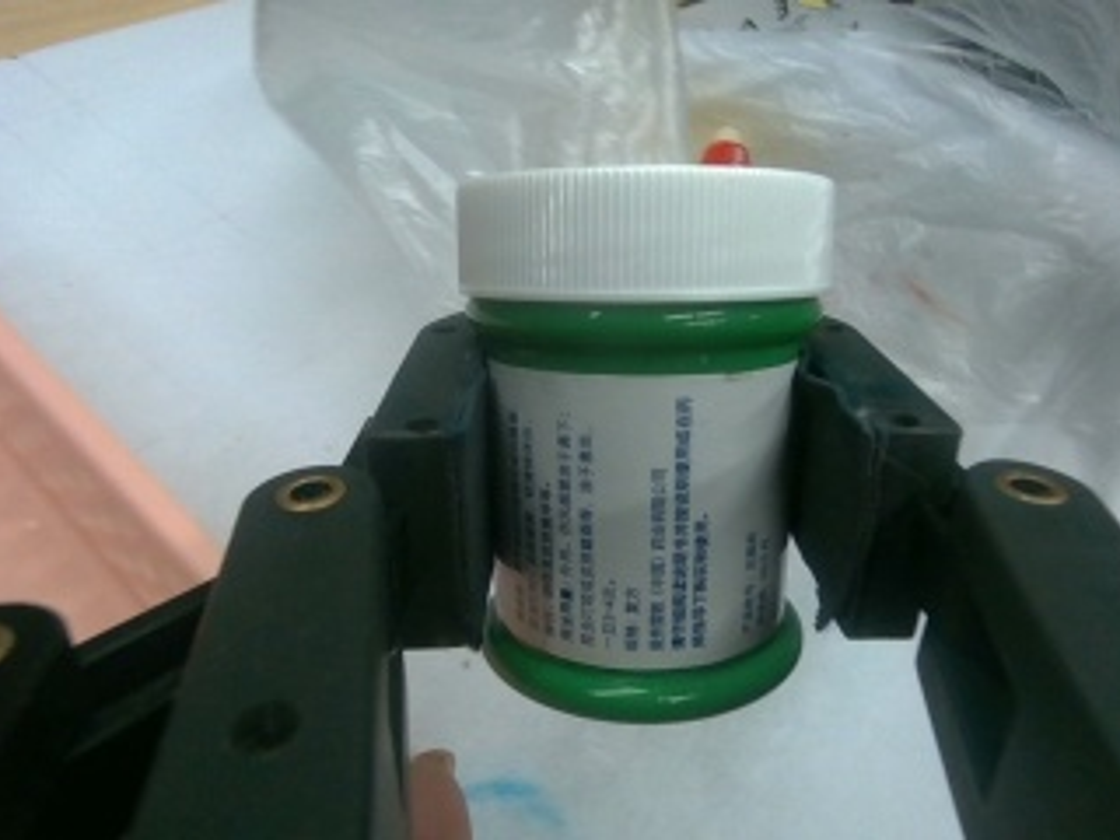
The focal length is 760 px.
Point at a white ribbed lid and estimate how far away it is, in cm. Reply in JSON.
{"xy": [642, 232], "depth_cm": 8.2}
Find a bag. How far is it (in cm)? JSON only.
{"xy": [967, 225], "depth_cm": 36.1}
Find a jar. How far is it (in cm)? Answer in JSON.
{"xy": [642, 474], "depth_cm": 8.8}
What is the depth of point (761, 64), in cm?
43.3
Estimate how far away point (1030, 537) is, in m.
0.068
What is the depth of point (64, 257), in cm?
26.5
